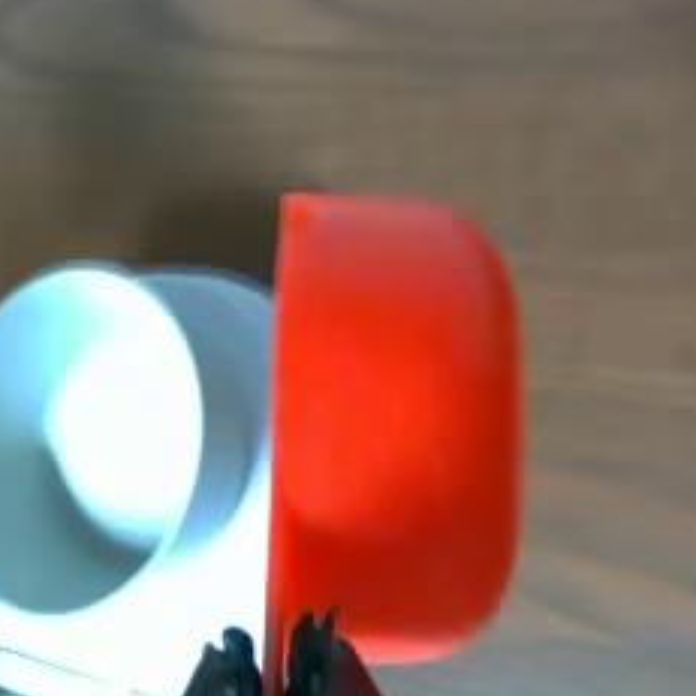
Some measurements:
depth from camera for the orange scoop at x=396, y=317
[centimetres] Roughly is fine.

11cm

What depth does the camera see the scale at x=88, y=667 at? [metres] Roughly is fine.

0.38m

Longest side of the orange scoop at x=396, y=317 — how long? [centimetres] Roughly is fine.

5cm

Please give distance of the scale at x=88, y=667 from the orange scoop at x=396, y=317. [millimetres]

310mm

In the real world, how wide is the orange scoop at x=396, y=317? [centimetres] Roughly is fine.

3cm

